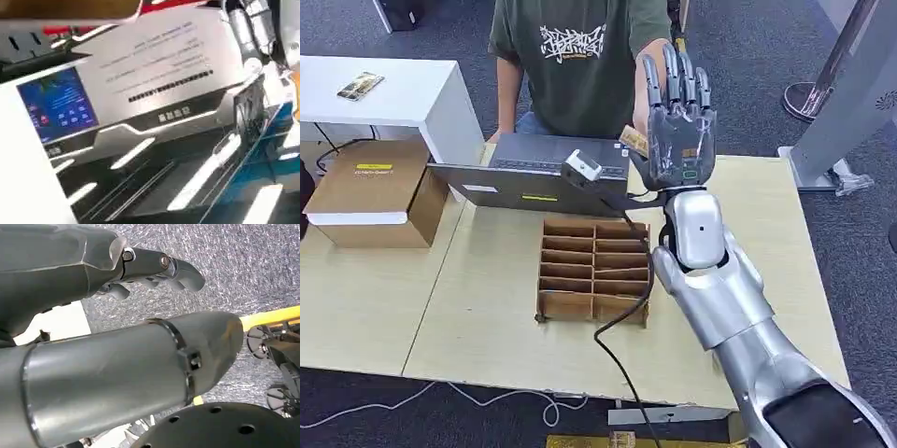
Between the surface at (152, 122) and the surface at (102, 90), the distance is 1.15 m.
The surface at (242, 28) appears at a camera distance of 1.97 m.
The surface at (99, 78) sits 7.97 m from the camera.
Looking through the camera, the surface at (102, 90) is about 8.02 m away.
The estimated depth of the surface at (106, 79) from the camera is 7.93 m.
